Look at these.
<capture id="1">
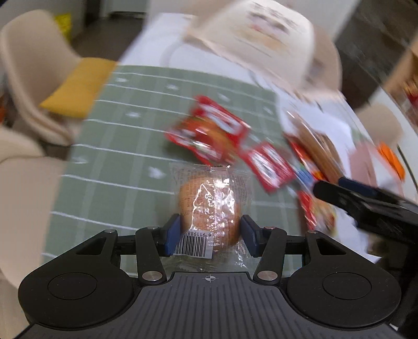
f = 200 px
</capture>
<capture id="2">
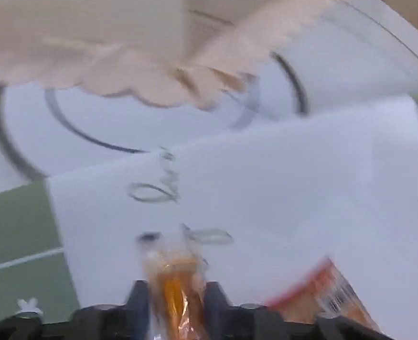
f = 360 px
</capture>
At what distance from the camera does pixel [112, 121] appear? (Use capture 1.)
251 millimeters
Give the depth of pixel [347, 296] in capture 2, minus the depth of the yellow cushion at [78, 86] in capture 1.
-432 millimeters
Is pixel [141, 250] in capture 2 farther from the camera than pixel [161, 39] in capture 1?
No
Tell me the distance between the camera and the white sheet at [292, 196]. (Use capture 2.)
202 millimeters
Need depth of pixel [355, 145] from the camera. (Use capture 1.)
459 millimeters
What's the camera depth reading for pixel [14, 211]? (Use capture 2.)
155 millimeters
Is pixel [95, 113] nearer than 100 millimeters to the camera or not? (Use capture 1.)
No
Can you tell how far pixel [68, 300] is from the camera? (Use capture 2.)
147 millimeters
